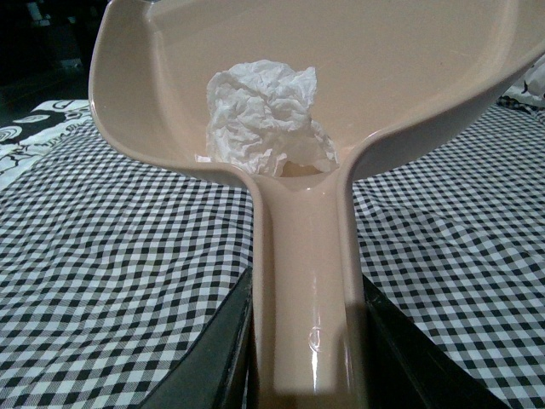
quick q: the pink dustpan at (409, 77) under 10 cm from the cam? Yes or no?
No
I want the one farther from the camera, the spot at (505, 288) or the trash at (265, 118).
The spot at (505, 288)
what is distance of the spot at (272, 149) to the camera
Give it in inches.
5.2 in
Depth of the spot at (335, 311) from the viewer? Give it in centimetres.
8.2 cm
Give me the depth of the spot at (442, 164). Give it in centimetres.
74.2 cm
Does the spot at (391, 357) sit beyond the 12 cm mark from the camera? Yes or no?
No
